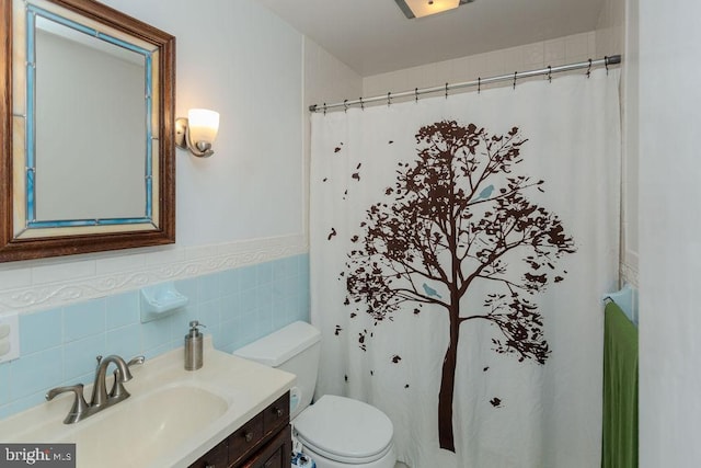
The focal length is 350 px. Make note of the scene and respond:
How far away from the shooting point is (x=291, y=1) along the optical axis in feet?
5.69

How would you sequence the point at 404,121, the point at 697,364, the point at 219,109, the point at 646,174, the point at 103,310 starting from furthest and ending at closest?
the point at 404,121
the point at 219,109
the point at 103,310
the point at 646,174
the point at 697,364

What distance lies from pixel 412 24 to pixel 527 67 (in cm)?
84

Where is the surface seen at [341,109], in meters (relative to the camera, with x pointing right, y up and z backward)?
(-0.06, 0.77, -2.14)

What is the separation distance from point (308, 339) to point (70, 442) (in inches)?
39.0

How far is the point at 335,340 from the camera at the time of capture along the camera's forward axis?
2098mm

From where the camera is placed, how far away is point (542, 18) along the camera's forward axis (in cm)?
188

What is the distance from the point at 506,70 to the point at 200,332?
235cm

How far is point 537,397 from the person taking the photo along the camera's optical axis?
5.33ft

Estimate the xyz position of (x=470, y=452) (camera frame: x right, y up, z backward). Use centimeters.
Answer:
(61, -110, -177)

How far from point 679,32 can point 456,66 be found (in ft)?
7.45

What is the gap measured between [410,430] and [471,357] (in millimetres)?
560

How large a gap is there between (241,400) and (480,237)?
124 cm

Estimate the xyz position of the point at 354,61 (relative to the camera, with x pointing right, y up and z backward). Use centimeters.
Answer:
(3, 120, -243)

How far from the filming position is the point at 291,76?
1.98m

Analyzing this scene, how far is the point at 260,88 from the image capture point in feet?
5.80

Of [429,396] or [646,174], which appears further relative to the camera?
[429,396]

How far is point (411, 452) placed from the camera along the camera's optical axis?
1908 mm

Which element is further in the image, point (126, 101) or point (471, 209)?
point (471, 209)

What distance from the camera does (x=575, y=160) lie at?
1.51m

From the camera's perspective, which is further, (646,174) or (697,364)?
(646,174)

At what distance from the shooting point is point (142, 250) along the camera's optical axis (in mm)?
1282

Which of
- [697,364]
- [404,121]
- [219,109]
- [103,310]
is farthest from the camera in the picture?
[404,121]
